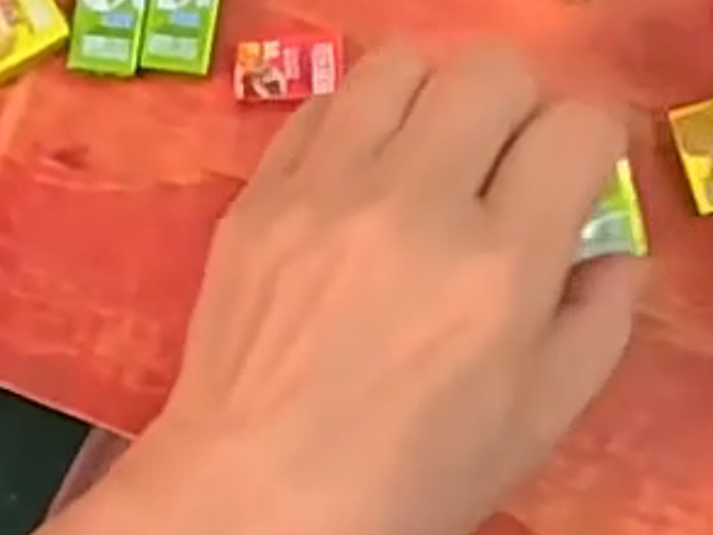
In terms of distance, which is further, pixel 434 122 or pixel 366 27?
pixel 366 27

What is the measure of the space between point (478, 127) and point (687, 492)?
4.16 inches

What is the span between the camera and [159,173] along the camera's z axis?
0.33 meters

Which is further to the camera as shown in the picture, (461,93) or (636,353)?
(636,353)

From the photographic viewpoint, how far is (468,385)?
26.4 centimetres

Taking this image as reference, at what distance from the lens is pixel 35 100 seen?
13.11 inches

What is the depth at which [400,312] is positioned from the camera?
0.26 m

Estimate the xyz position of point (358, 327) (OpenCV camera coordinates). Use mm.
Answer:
(0, 11, 261)

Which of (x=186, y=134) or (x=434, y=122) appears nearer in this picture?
(x=434, y=122)

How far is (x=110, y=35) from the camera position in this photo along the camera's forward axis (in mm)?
326

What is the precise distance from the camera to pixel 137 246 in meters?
0.33

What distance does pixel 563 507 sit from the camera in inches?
12.83

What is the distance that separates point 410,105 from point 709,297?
93 millimetres

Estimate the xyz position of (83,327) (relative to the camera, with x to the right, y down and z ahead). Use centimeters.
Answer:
(-6.6, 1.4, 32.9)

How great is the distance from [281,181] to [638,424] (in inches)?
4.17

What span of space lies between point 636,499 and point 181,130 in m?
0.14

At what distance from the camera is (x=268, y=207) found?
28.5 centimetres

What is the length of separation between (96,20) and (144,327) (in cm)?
7.4

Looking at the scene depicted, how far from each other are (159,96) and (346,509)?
0.12 meters

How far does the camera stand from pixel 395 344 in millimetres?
260

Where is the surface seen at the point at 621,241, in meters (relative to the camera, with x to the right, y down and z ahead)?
(0.060, -0.006, 0.327)
